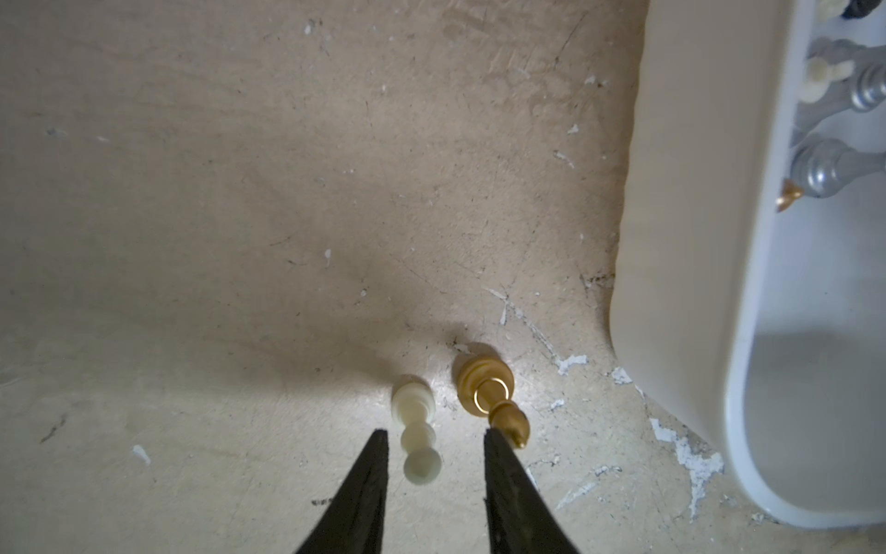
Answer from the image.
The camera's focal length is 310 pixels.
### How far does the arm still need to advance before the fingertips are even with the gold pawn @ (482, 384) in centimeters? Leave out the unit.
3.2

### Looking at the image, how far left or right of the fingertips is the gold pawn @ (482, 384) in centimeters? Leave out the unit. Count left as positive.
-1.8

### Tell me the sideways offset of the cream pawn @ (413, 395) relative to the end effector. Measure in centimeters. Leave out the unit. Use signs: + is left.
1.1

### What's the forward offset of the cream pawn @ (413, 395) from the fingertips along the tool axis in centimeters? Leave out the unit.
3.2

